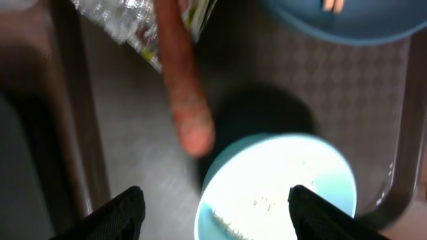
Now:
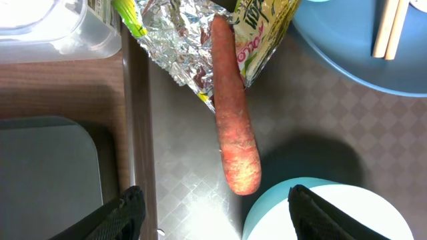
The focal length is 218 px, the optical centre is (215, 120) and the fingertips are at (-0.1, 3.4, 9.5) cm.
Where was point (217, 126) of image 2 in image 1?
[165, 86]
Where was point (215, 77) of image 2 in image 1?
[158, 31]
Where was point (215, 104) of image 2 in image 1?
[160, 62]
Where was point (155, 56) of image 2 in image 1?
[85, 8]
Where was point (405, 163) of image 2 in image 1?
[350, 115]
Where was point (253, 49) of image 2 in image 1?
out of view
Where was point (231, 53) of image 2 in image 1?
[172, 1]
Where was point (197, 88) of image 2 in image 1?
[139, 45]
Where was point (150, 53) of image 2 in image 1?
[77, 3]
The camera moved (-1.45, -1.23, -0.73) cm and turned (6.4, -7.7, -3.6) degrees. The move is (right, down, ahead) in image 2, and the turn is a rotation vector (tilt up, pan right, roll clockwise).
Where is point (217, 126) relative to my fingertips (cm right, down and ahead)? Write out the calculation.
Match in image 1: (165, 86)
Lens distortion: small
Without the rotation = (165, 86) rotated by (-6.4, 7.7, 3.6) degrees = (197, 109)
Disparity in x = 197 − 217 = -20 px
Pixels from centre = 197 − 215 = -18 px
Depth = (focal length × move right − pixels from centre × move ahead) / disparity = (218 × (-1.45) − (-18) × (-0.73)) / (-20) = (-316.1 − 13.14) / (-20) = -329.24 / (-20) = 16.5 cm
Right of the camera = (x − centre x) × depth / focal length = (217 − 215) × 16.5 / 218 = 0.2 cm
Down from the camera = (y − centre y) × depth / focal length = (126 − 120) × 16.5 / 218 = 0.5 cm
From the fingertips = (right, down, depth) − fingertips = (0.2, 0.5, 16.5) − (-0.1, 3.4, 9.5) = (0.3, -2.9, 7.0) cm
Between the fingers? no
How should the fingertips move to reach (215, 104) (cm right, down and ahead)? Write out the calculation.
Match in image 1: (160, 62)
Lens distortion: small
Without the rotation = (160, 62) rotated by (-6.4, 7.7, 3.6) degrees = (194, 86)
Disparity in x = 194 − 215 = -21 px
Pixels from centre = 194 − 215 = -21 px
Depth = (focal length × move right − pixels from centre × move ahead) / disparity = (218 × (-1.45) − (-21) × (-0.73)) / (-21) = (-316.1 − 15.33) / (-21) = -331.43 / (-21) = 15.8 cm
Right of the camera = (x − centre x) × depth / focal length = (215 − 215) × 15.8 / 218 = 0.0 cm
Down from the camera = (y − centre y) × depth / focal length = (104 − 120) × 15.8 / 218 = -1.2 cm
From the fingertips = (right, down, depth) − fingertips = (0.0, -1.2, 15.8) − (-0.1, 3.4, 9.5) = (0.1, -4.6, 6.3) cm
Between the fingers? no
